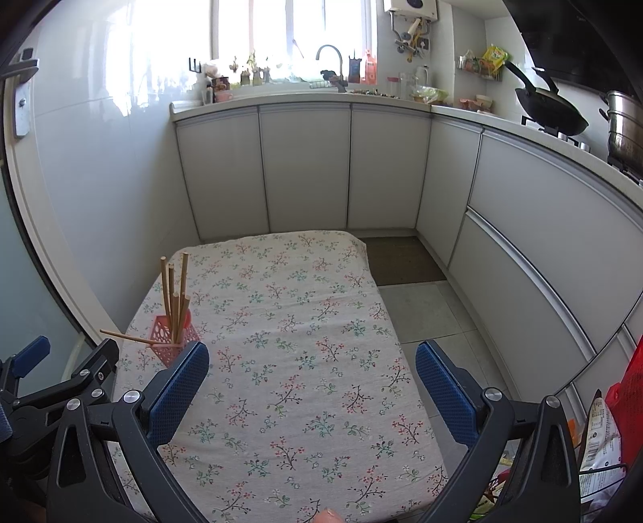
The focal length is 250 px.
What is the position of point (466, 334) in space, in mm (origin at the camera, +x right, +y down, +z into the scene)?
(612, 254, 832)

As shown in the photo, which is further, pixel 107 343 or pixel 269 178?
pixel 269 178

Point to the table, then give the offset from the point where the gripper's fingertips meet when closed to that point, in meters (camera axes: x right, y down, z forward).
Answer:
[306,322], offset (-0.018, 0.072, 0.394)

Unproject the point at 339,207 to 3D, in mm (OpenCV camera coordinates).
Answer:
(129, -320, 1206)

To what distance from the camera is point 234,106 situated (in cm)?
84.0

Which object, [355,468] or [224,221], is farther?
[224,221]

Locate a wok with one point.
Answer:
(549,109)

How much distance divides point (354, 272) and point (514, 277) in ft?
1.743

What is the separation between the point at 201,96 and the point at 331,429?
1.610 m

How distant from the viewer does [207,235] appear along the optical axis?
1243 mm

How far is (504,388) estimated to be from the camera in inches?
24.51

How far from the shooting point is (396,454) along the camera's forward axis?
0.971ft

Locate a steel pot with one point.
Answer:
(625, 129)

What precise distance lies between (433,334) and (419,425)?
0.590 meters

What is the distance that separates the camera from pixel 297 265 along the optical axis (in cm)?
67.1

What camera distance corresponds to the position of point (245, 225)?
4.015ft

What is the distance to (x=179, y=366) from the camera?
3.44 inches

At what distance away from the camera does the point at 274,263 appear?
67.9cm

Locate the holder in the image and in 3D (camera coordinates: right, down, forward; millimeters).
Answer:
(174, 340), at (-230, 113, 349)

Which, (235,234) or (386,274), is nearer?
(386,274)

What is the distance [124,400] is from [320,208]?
120.2cm
